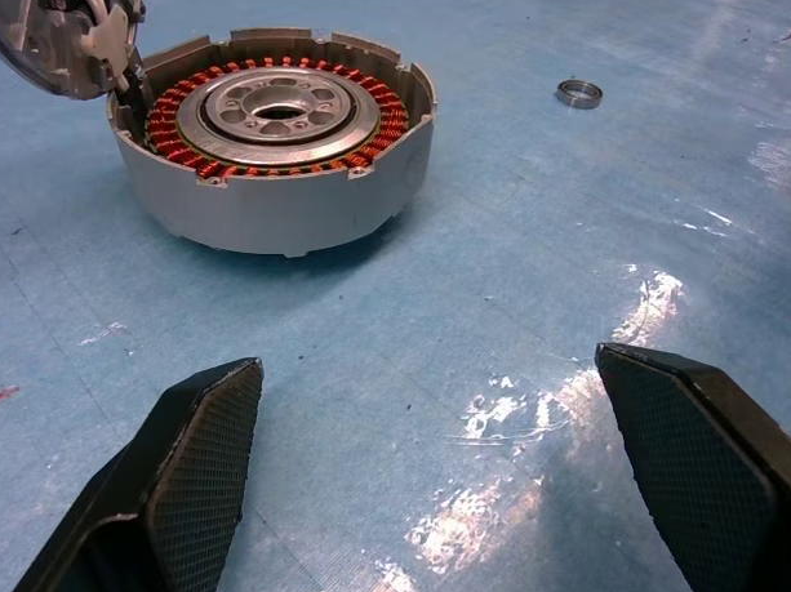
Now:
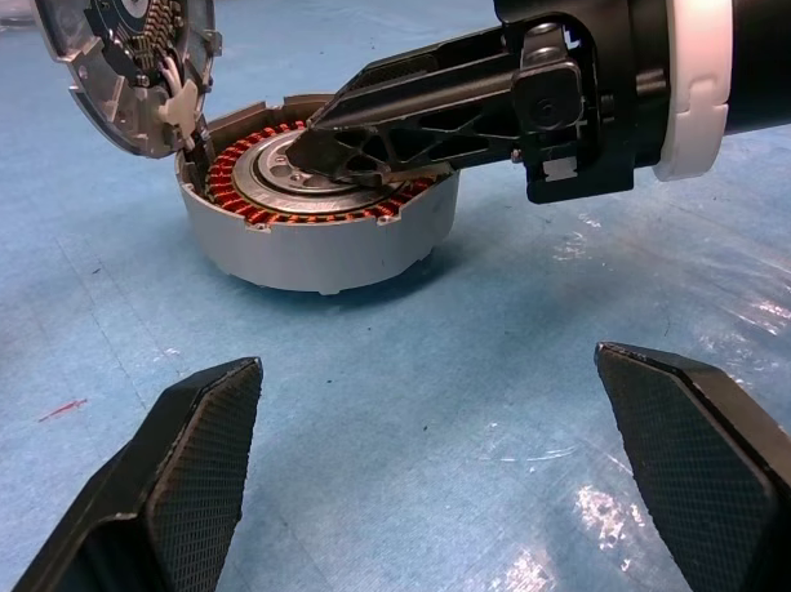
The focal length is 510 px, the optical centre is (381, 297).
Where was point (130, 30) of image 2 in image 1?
out of view
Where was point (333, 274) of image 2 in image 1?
[299, 234]
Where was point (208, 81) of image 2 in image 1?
[140, 9]
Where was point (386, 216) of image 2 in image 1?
[358, 167]
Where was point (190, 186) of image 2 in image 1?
[127, 133]
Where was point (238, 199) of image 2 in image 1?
[185, 149]
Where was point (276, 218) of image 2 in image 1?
[232, 171]
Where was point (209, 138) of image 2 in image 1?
[146, 78]
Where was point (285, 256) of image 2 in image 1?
[247, 217]
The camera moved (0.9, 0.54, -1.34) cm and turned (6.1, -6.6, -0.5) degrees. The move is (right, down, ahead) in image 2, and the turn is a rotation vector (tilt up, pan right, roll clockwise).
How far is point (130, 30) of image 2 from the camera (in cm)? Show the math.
Same point in image 1: out of view, so can't triangulate
Depth ≈ 14.3 cm
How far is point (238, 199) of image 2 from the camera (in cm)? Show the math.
Same point in image 1: (185, 149)
Lens distortion: small
Without the rotation = (185, 149) rotated by (-6.1, 6.6, 0.5) degrees = (255, 209)
Shift in x = 255 − 238 = 17 px
Pixels from centre = 255 − 381 = -126 px
Depth = (focal length × move right − pixels from centre × move ahead) / shift = (510 × 0.9 − (-126) × (-1.34)) / 17 = (459 − 168.84) / 17 = 290.16 / 17 = 17.1 cm
